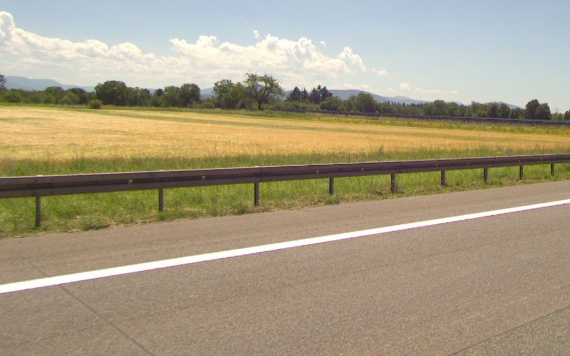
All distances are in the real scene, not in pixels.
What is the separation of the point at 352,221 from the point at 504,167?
41.4 ft

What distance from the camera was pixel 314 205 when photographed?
1092cm

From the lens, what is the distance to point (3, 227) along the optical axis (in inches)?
358

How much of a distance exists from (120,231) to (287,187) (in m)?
6.68

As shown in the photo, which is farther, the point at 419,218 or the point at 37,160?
the point at 37,160

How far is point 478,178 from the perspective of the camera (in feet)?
54.3

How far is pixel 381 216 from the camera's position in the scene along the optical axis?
9.65 meters

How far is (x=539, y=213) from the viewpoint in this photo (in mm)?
9700

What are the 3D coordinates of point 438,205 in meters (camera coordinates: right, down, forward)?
(3.01, 0.53, 10.82)

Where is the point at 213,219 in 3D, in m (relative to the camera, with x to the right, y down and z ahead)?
(-1.13, 0.64, 9.47)

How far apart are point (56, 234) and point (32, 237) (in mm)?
301

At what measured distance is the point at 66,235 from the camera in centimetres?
822

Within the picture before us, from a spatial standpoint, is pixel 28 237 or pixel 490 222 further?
pixel 490 222

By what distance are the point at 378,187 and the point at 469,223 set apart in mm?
5392

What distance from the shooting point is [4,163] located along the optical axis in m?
17.3

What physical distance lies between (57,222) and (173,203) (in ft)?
6.76

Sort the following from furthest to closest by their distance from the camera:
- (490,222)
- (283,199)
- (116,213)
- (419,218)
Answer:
1. (283,199)
2. (116,213)
3. (419,218)
4. (490,222)

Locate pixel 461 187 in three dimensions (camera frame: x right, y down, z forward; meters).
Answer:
(4.52, 0.25, 14.06)

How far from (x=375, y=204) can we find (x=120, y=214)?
4.74m

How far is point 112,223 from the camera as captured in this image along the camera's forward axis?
29.6 ft

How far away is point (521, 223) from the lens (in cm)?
874

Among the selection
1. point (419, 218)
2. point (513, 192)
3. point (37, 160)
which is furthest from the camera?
point (37, 160)

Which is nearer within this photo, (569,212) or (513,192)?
(569,212)
